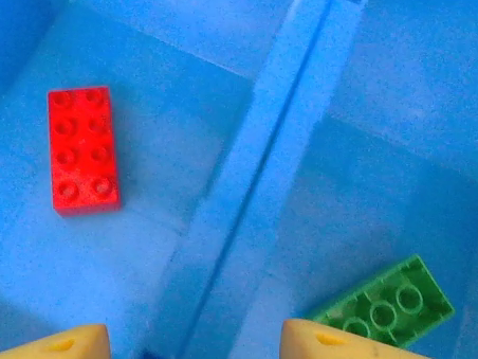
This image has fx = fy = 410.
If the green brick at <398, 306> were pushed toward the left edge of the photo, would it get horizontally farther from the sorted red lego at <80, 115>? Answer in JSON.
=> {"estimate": "no"}
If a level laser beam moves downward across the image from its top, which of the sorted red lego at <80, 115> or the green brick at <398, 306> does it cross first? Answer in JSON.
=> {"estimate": "the sorted red lego"}
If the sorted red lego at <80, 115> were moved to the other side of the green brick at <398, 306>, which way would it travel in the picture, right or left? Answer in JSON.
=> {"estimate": "right"}
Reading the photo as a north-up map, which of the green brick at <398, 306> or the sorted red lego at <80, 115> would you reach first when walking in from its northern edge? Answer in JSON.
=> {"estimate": "the sorted red lego"}
